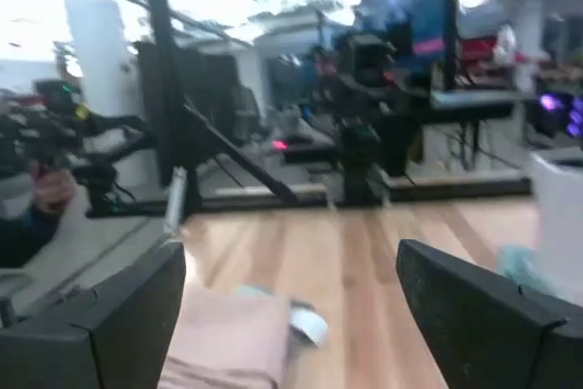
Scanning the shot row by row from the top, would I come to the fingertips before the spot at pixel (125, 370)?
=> yes
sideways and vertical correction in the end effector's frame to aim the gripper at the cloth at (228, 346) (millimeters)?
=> left: 38 mm, down: 191 mm
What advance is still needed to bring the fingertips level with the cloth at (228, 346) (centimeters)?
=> approximately 16.2 cm
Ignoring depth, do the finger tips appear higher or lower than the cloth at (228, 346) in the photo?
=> higher
